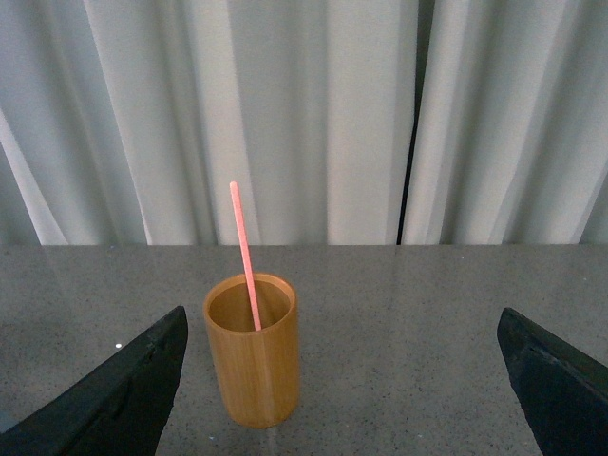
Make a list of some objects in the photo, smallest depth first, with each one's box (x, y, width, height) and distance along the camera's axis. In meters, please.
- brown cup: [203, 273, 96, 155]; 0.319 m
- pink straw: [230, 181, 31, 150]; 0.349 m

